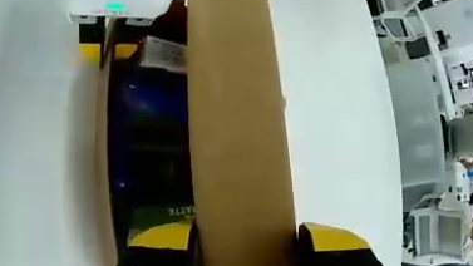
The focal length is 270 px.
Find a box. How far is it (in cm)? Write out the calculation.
Pixel: (237, 127)
Endpoints: (190, 156), (287, 147)
Apparent size = √((287 - 190)² + (156 - 147)²) = 97 px
Real size ≈ 3.9 cm
Distance from the camera = focal length · real size / apparent size = 270 · 3.9 / 97 = 10.9 cm
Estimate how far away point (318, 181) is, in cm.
43.8
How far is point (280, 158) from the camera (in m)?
0.102
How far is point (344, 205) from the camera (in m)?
0.476
